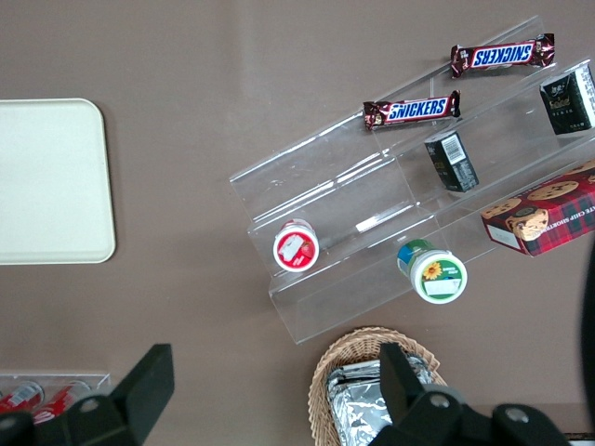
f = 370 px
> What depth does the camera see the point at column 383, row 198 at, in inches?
22.5 inches.
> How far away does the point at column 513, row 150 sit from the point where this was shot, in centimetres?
55.6 centimetres.
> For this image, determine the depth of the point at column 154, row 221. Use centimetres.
58.0 centimetres.
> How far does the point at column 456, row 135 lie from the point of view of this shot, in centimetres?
43.0 centimetres.
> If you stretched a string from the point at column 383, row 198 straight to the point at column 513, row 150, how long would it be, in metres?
0.204 metres.
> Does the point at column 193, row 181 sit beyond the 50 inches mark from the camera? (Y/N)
N.
